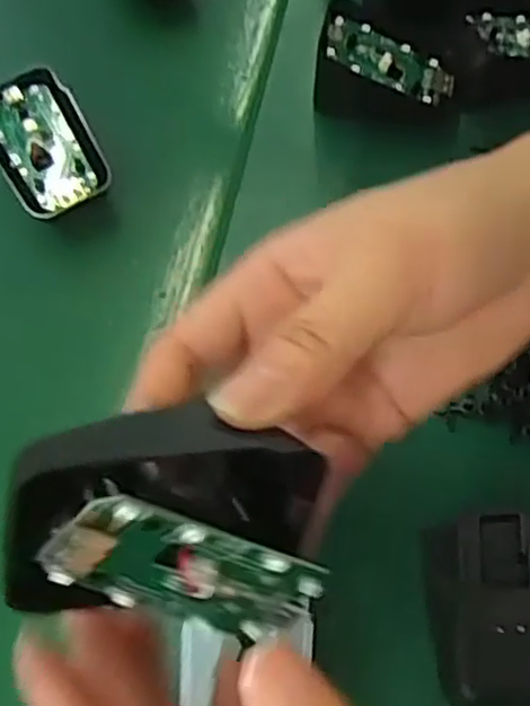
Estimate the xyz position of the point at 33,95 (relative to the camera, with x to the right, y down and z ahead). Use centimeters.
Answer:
(-10.7, -11.9, 37.2)

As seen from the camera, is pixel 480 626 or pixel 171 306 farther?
pixel 171 306

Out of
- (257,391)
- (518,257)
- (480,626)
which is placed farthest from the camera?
(480,626)

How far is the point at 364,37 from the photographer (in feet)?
1.241

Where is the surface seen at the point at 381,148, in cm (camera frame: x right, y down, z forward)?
(5.8, -10.1, 38.6)

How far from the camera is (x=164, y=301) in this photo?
1.157 feet

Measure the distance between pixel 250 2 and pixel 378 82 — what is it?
122 mm

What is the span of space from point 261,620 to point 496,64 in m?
0.295

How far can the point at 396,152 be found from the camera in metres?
0.385

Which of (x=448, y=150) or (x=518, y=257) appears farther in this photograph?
(x=448, y=150)

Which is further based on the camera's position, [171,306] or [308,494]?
[171,306]

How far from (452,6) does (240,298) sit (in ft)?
0.834

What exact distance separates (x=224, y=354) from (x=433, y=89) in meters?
0.221

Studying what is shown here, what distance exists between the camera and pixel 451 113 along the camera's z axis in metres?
0.378

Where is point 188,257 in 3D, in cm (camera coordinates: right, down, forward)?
(-3.5, -4.4, 36.7)

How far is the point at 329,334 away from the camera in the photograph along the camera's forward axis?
0.613 feet

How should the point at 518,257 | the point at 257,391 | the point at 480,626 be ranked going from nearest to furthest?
1. the point at 257,391
2. the point at 518,257
3. the point at 480,626

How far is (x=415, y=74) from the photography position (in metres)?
0.378

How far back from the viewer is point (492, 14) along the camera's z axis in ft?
1.268

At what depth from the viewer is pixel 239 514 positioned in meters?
0.185

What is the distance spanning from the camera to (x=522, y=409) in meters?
0.314
